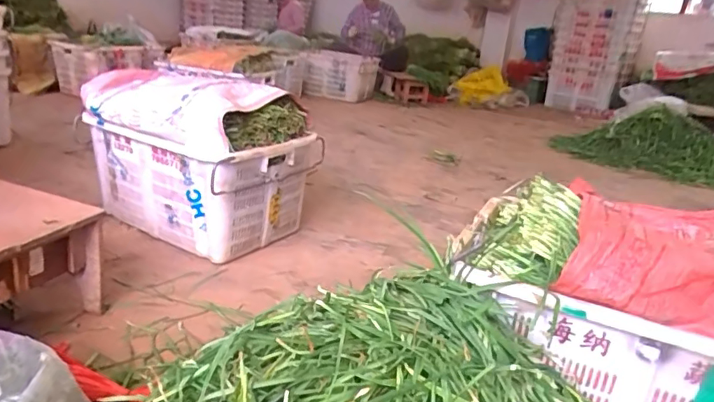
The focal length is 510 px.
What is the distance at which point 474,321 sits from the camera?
2.503 ft

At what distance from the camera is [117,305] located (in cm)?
132.4

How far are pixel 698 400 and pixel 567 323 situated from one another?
209 mm

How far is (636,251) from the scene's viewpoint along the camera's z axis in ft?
2.50

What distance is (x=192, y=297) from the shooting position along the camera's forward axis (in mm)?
1396

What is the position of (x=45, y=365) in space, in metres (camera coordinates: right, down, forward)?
(-0.466, 0.245, 0.770)

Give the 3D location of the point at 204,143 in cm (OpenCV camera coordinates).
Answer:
(-43.1, -16.3, 144.9)

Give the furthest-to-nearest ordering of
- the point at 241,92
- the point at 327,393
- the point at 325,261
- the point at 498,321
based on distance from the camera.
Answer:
the point at 325,261 → the point at 241,92 → the point at 498,321 → the point at 327,393

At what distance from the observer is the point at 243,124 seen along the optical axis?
60.52 inches

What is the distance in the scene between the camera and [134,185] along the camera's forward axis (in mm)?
1680

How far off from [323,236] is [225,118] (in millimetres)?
577

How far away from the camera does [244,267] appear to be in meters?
1.60

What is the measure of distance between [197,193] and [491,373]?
1.06 meters

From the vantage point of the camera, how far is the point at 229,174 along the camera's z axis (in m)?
1.46

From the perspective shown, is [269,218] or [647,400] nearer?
[647,400]

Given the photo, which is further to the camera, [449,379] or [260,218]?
[260,218]

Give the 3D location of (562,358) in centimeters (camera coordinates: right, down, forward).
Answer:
(33.5, 25.6, 83.8)

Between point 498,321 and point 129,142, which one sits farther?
point 129,142

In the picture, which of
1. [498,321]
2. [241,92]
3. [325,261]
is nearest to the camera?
[498,321]

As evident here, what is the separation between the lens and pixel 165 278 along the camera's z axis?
4.824 feet

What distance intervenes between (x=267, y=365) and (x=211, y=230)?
835mm

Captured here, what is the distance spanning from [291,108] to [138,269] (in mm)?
675

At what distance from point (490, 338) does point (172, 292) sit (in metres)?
0.96
